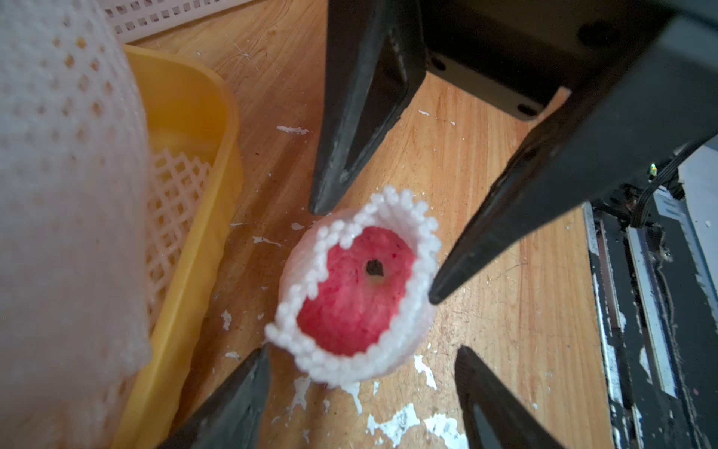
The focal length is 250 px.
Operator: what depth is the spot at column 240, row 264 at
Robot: 17.4 cm.
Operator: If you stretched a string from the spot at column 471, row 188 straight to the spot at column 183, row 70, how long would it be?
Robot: 24.0 cm.
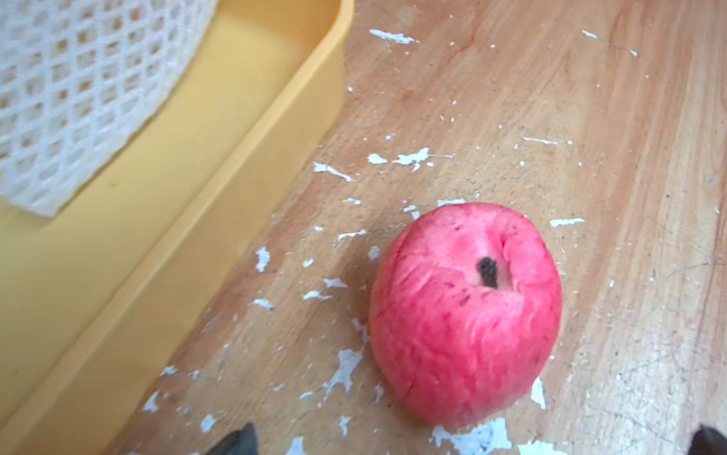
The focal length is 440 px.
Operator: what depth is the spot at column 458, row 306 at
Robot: 13.0 cm.
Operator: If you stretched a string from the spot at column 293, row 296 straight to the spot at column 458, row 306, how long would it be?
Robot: 9.8 cm.
